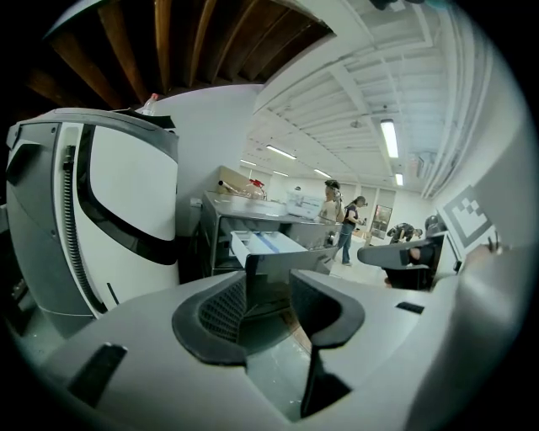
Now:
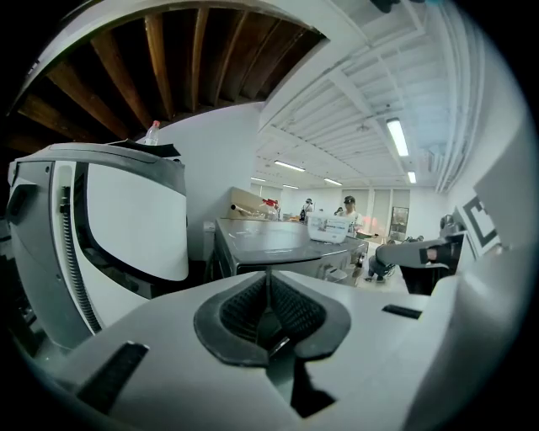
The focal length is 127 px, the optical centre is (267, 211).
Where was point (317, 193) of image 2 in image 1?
[306, 182]
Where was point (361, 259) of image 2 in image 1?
[333, 238]
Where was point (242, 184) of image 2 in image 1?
[231, 165]
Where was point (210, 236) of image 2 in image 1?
[197, 210]
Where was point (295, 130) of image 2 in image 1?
[290, 117]
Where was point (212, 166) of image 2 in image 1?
[203, 143]
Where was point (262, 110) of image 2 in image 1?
[259, 93]
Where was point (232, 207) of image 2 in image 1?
[220, 183]
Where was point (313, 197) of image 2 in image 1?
[302, 186]
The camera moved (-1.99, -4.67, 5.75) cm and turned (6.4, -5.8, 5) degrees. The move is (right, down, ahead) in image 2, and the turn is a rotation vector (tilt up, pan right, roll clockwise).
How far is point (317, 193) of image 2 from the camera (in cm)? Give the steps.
Same point in image 1: (306, 182)
Lens distortion: small
Without the rotation = (306, 182) rotated by (-6.4, 5.8, -5) degrees = (317, 192)
Disparity in y = 192 − 193 = -1 px, too small to triangulate
Depth ≈ 479.3 cm
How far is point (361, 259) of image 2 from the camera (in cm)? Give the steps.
Same point in image 1: (333, 238)
Lens distortion: too large to triangulate
Depth ≈ 40.8 cm
